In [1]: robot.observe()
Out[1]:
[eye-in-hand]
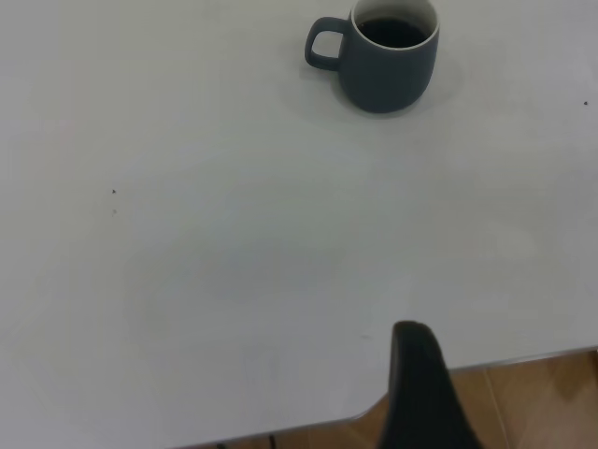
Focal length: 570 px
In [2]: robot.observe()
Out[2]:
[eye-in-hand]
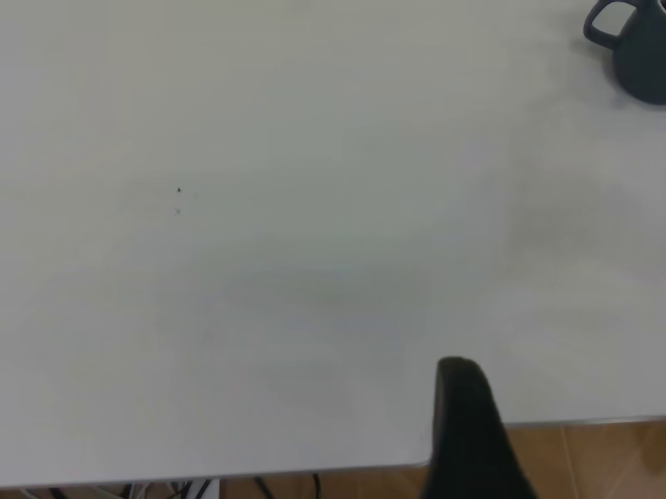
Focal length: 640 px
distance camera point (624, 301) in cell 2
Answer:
~50.5 centimeters.
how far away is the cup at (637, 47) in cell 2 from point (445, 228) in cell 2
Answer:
~21.9 centimeters.
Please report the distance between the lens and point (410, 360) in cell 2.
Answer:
~48.1 centimeters.
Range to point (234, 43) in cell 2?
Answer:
~61.8 centimeters.
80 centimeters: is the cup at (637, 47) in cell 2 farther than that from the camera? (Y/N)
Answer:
N.
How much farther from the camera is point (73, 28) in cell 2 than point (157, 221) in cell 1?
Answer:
10.0 centimeters.
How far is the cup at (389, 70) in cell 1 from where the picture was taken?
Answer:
~52.0 centimeters.
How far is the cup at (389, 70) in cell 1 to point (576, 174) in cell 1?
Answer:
~20.8 centimeters.
